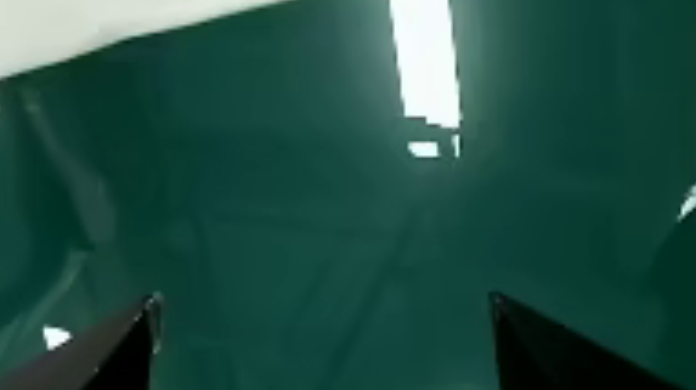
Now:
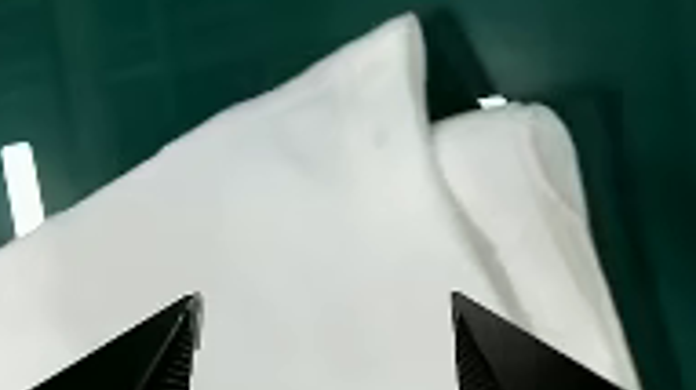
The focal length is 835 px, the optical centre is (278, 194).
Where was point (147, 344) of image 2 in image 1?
on the gripper
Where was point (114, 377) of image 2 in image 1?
on the gripper
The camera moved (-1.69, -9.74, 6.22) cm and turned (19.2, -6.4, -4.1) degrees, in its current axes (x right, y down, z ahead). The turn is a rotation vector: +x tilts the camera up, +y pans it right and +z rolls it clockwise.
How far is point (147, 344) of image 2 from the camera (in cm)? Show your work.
Same point in image 1: it moves with the camera, so can't triangulate
Depth by eye ≈ 14.0 cm
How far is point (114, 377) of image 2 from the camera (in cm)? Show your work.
Same point in image 1: it moves with the camera, so can't triangulate
Depth by eye ≈ 12.6 cm
